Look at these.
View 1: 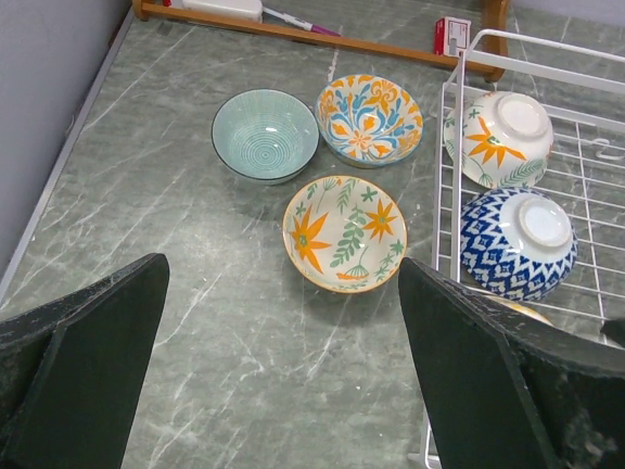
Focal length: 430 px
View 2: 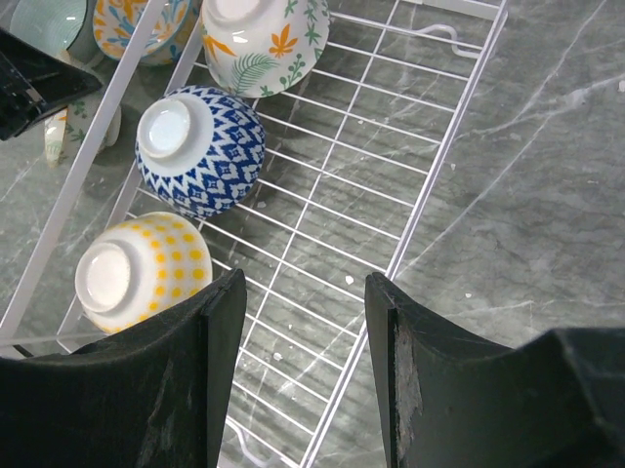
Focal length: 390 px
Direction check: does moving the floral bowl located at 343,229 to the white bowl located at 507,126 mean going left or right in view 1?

right

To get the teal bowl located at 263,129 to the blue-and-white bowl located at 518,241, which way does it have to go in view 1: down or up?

down

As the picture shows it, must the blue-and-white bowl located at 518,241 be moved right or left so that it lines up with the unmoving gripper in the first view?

left

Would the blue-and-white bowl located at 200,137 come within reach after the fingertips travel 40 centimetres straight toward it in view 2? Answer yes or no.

yes

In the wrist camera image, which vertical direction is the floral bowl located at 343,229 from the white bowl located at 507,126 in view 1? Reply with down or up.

down

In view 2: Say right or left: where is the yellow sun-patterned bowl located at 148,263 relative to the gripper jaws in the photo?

left

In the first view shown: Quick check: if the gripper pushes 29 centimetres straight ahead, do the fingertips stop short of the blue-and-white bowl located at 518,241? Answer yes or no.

no

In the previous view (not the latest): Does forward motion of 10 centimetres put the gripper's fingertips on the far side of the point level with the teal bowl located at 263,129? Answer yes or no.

no

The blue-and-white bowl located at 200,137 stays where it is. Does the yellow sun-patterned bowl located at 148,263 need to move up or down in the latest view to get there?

up

